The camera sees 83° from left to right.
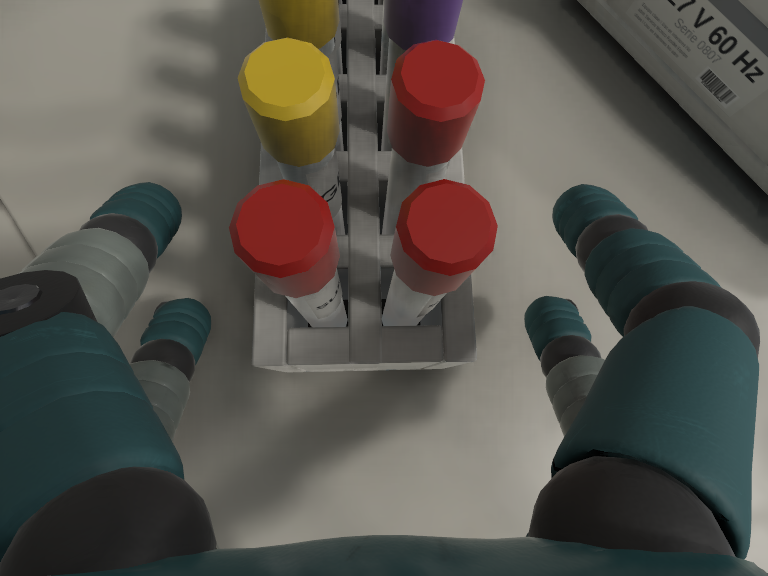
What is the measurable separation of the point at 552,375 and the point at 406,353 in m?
0.039

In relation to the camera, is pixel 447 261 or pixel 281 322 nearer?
pixel 447 261

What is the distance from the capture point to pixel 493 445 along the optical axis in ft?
0.521

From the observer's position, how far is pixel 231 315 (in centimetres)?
16.5

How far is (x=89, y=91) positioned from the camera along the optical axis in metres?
0.183

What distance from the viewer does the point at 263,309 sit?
0.116 metres

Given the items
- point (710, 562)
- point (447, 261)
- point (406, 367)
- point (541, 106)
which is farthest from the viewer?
point (541, 106)

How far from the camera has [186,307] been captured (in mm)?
129

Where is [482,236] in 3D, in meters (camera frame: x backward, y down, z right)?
(-0.066, -0.008, 0.015)

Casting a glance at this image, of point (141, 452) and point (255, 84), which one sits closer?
point (141, 452)

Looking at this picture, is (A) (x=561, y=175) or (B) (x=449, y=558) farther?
(A) (x=561, y=175)

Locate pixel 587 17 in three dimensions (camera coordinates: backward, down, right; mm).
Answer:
(-204, -127, 96)

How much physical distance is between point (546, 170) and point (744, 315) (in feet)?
0.424

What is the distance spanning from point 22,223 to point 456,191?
0.604ft

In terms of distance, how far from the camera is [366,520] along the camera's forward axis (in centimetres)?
15.1

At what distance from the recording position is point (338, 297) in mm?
106

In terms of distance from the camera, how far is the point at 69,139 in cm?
17.8

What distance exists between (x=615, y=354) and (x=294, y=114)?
0.206ft

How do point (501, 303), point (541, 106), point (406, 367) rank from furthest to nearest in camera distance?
point (541, 106) > point (501, 303) > point (406, 367)

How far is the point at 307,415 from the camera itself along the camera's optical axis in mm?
158

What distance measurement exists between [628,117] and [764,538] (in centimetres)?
17.2

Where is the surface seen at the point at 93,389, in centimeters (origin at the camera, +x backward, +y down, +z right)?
(-5.4, 1.3, -3.6)

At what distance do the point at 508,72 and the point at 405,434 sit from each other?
16.2 centimetres
